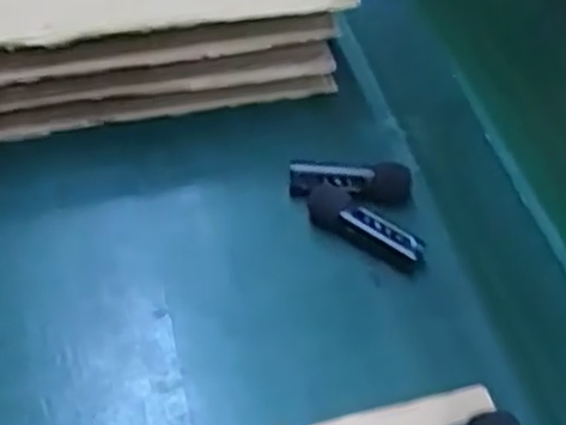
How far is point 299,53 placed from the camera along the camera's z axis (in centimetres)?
45.5

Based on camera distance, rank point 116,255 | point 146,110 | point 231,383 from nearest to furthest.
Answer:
point 231,383, point 116,255, point 146,110

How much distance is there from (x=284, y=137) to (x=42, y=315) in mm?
168

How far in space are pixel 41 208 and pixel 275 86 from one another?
0.486ft

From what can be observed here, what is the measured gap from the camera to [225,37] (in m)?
0.429

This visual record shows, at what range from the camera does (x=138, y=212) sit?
0.416 m

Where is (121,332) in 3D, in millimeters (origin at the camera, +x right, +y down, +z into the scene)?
(-74, 55, 366)

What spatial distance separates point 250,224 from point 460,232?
11.2cm

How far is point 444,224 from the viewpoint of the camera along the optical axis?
0.418 meters

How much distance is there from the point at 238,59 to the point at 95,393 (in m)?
0.199

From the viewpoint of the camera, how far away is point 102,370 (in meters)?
0.355

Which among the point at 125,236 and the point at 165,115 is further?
the point at 165,115

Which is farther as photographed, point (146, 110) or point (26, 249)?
point (146, 110)

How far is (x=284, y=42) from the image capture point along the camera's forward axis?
446mm

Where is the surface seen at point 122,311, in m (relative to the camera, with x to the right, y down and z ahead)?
(-0.074, 0.046, 0.372)

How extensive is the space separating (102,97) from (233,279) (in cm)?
13.1

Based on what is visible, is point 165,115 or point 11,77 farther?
point 165,115

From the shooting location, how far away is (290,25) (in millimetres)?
435

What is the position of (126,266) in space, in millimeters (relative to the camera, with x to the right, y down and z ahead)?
(-76, 26, 390)

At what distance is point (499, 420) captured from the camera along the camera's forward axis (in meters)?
0.328

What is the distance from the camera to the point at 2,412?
0.344m

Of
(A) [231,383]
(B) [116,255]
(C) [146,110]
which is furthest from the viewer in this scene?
(C) [146,110]

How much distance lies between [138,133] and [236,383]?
168 millimetres
